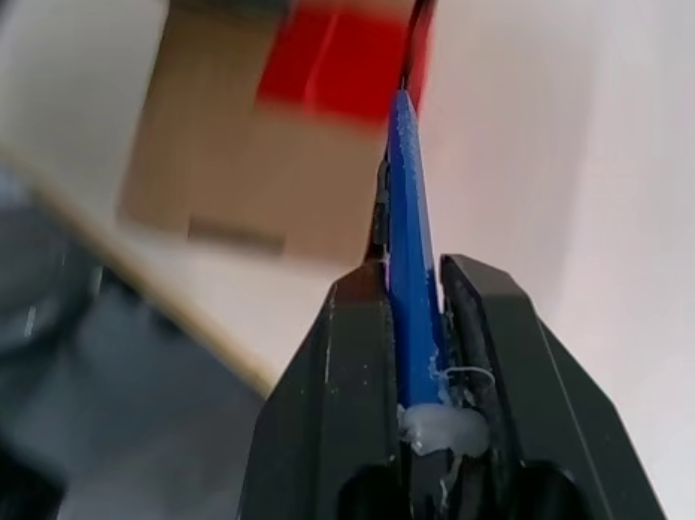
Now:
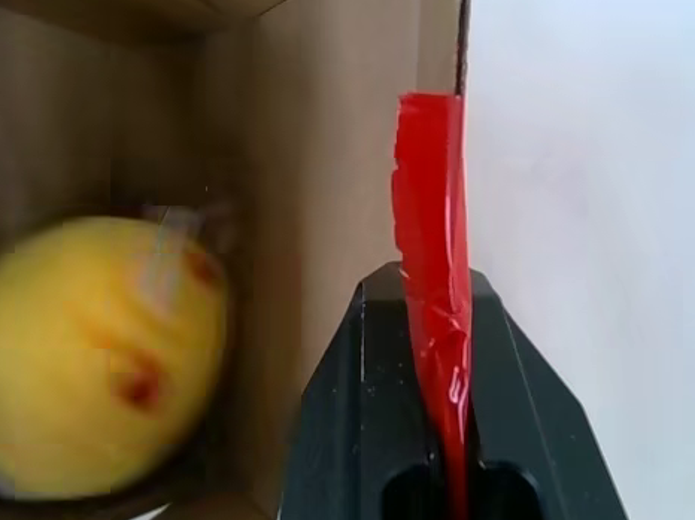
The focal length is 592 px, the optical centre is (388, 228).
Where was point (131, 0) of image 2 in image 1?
out of view
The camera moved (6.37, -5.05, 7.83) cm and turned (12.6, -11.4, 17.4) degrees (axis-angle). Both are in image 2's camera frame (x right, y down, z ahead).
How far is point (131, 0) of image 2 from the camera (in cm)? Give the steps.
Same point in image 1: out of view, so can't triangulate
Estimated depth ≈ 15.6 cm
